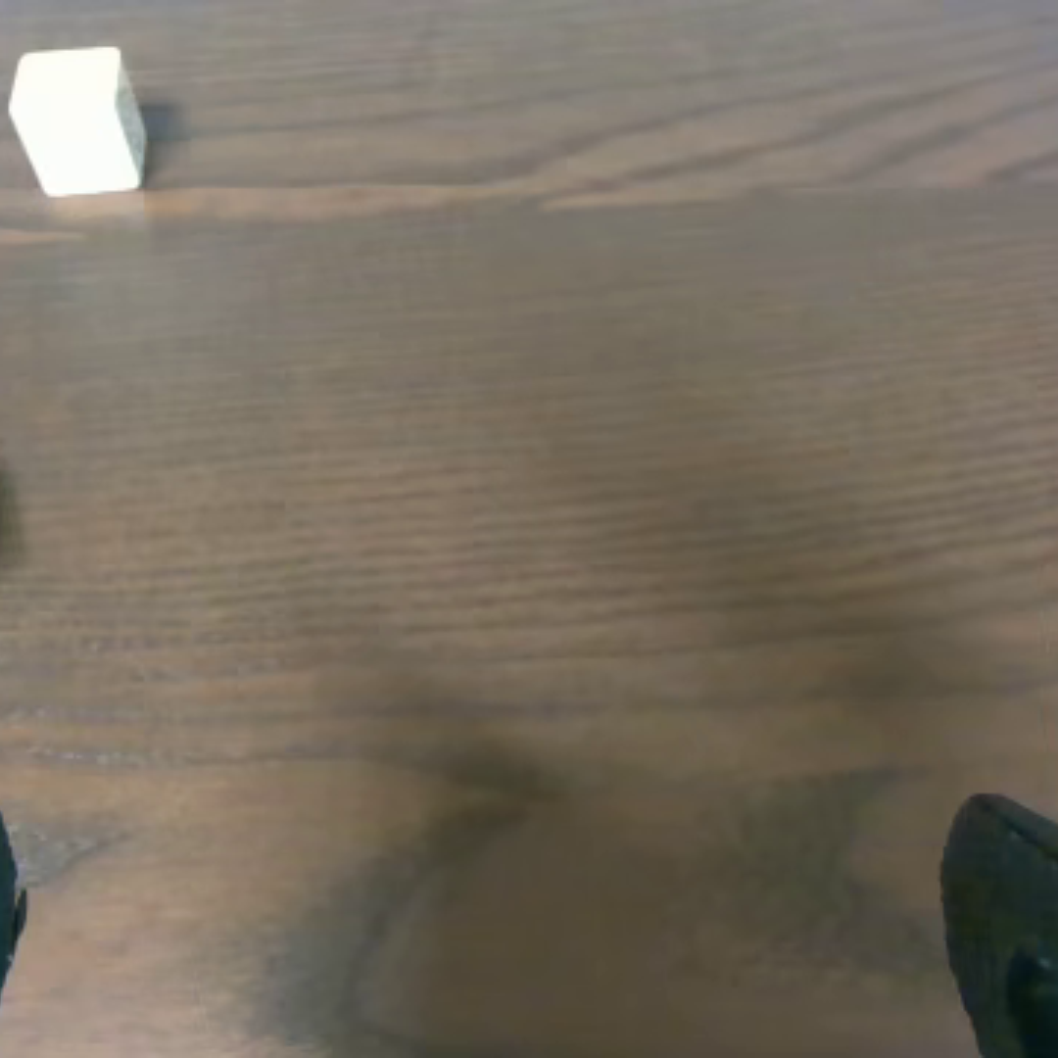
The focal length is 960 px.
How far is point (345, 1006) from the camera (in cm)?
17.4
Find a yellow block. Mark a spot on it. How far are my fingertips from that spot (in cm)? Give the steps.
Where the fingertips would meet: at (462, 875), depth ≈ 9.5 cm
Yellow block: at (77, 119), depth ≈ 27.5 cm
Forward = object depth − fingertip depth = 27.5 − 9.5 = 18.0 cm
Right of the fingertips ≈ -11.2 cm
Down from the fingertips ≈ -15.3 cm
Distance = √(forward² + right² + down²) = √(18.0² + (-11.2)² + (-15.3)²) = 26.1 cm
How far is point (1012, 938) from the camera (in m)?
0.080
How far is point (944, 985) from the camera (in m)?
0.174
